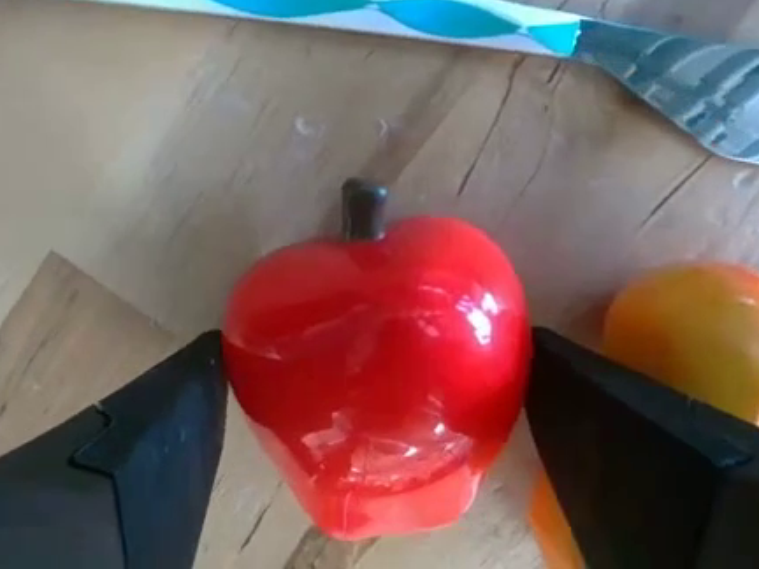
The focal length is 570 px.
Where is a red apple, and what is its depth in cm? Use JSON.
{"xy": [380, 367], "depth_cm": 8.5}
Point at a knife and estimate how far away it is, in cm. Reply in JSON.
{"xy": [459, 16], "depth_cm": 8.8}
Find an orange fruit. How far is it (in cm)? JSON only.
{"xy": [714, 341], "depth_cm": 7.6}
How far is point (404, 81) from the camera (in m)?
0.091
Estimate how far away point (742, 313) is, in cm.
7.6
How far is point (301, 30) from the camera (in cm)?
9.0
